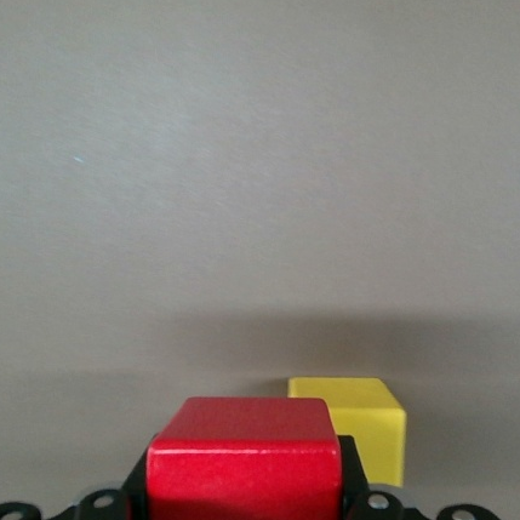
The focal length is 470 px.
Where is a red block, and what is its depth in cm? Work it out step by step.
Position in the image: (245, 469)
Edge pixels: (147, 482), (341, 482)
Span in pixels = 341 - 147 = 194 px
Physical span ≈ 4.9 cm
Distance from the camera = focal length × physical span / span in pixels = 470 × 4.9 / 194 = 11.9 cm
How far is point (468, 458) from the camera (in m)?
0.263
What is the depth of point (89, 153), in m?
0.240
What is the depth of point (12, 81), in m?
0.235
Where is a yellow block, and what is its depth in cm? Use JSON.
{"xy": [366, 412], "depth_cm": 20.7}
